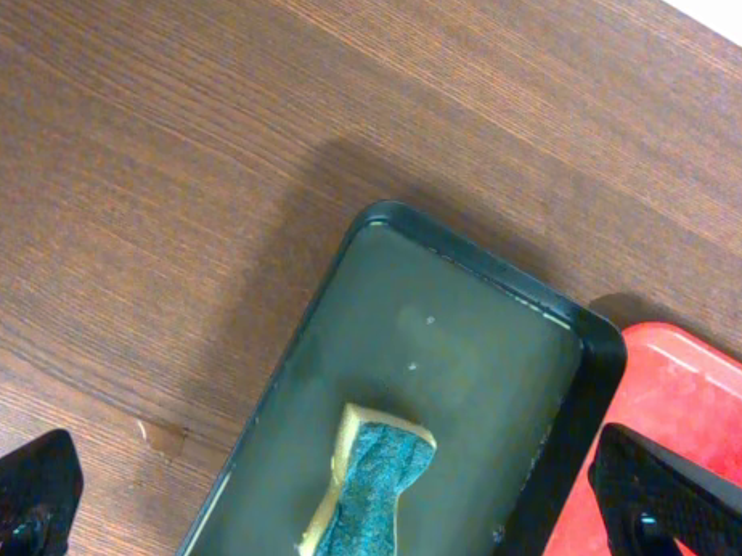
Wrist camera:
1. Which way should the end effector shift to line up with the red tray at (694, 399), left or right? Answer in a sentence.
Horizontally, the red tray at (694, 399) is offset from the gripper to the right.
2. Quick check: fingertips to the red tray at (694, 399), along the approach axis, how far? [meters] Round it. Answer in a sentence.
The forward distance from the fingertips along the gripper's pointing direction to the red tray at (694, 399) is 0.21 meters.
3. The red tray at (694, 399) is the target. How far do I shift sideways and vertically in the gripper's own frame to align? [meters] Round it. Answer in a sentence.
In the gripper frame, pointing the fingers straight at the red tray at (694, 399) calls for a shift of 0.25 meters right and 0.17 meters down.
